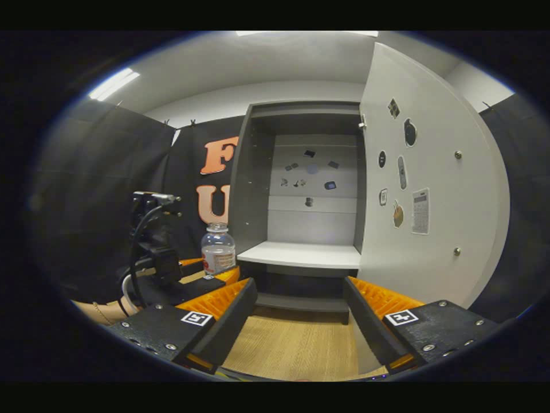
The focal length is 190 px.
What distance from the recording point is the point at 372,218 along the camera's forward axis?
0.370 m

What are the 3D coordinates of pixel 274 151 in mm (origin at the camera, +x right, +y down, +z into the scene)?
(-9, -302, 842)

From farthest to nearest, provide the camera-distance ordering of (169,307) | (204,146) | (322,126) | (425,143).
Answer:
(204,146) → (322,126) → (425,143) → (169,307)

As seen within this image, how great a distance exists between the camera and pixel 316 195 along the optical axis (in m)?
0.794

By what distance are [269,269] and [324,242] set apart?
12.77 inches

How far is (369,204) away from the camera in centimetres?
40.9

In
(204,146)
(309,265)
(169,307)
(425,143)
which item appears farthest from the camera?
(204,146)

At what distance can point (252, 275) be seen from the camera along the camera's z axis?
681 mm

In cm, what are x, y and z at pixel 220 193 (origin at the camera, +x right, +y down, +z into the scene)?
(-35.3, -9.8, 112.9)

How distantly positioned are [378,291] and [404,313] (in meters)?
0.043

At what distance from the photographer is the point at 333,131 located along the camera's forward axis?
2.414 feet

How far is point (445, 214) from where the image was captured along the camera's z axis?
4.24 inches

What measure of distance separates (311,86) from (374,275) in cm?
159.4

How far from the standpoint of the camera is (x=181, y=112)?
152.2cm

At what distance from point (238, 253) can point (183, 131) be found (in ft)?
4.163

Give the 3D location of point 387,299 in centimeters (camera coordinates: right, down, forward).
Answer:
(7.0, 6.9, 8.6)

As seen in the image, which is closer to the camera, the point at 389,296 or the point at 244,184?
the point at 389,296

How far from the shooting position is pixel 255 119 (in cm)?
59.2

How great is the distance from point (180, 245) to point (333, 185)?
45.77 inches

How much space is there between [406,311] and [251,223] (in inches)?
24.74

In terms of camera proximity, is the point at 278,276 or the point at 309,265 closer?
the point at 309,265

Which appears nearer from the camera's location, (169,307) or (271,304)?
(169,307)

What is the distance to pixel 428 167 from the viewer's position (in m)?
0.137
